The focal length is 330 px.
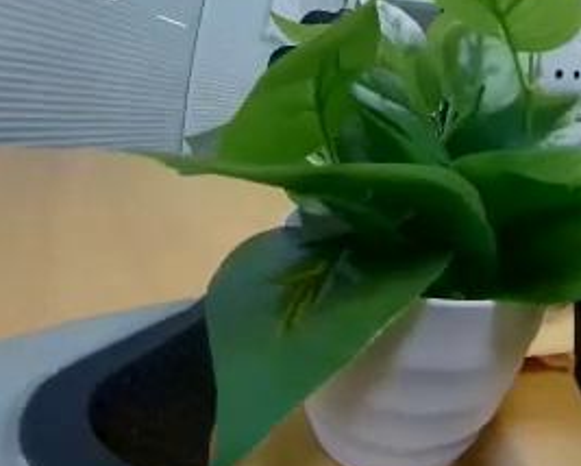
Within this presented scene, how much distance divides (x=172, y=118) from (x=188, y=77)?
172 millimetres

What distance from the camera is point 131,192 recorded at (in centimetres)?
48.5

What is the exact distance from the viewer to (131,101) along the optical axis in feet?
3.408

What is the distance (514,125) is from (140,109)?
1205 mm

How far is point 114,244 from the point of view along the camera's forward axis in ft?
1.106

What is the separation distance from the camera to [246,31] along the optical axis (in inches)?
56.59

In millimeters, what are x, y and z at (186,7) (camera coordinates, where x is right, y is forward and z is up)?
(-439, 1069, 777)

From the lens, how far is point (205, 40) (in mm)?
1222

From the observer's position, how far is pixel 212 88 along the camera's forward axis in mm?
1369

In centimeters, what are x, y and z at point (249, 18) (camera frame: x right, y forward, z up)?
(-26.1, 141.4, 99.2)

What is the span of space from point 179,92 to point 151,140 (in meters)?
0.211

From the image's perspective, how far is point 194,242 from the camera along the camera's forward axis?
14.36 inches

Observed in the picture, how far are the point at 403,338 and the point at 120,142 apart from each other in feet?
3.814

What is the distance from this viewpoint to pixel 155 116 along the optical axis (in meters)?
1.153

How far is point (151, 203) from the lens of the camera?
0.456 metres

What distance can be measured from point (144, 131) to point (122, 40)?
1.020 feet

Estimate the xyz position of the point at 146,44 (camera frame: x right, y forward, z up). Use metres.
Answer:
(-0.509, 0.997, 0.571)
